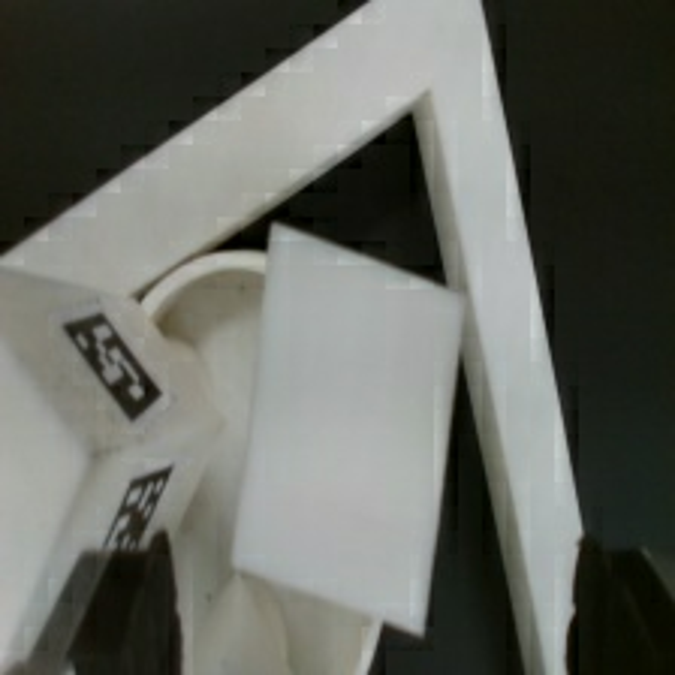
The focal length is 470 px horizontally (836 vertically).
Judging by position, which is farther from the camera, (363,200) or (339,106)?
(363,200)

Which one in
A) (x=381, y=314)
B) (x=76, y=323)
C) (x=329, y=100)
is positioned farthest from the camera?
(x=329, y=100)

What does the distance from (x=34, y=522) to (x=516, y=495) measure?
135 mm

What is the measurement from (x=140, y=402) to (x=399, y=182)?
10.3cm

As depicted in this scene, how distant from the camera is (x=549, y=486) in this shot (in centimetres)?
15.9

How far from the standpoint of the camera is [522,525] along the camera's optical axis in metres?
0.159

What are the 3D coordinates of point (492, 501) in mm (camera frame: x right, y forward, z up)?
(59, 187, -38)

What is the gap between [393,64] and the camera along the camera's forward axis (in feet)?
0.488

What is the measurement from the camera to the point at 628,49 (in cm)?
18.0

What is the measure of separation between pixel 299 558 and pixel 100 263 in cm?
9.8

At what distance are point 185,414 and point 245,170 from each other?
46 mm

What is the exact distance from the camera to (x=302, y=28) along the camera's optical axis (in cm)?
17.4

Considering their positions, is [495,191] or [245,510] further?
[495,191]

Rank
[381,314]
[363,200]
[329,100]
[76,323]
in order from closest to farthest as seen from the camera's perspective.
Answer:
[381,314] < [76,323] < [329,100] < [363,200]

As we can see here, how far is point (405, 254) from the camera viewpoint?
18.2cm

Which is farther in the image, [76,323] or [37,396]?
[76,323]

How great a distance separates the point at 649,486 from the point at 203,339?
17.9 centimetres

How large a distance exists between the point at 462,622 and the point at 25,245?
173 millimetres

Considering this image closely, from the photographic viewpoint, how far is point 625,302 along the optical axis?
0.612ft

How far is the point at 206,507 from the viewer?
17.7cm

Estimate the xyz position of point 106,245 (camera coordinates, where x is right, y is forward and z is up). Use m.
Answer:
(-0.073, 0.148, 0.015)

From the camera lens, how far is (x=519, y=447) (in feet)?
0.517

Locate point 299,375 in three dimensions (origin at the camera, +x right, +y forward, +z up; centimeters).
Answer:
(-0.8, 8.5, -0.4)
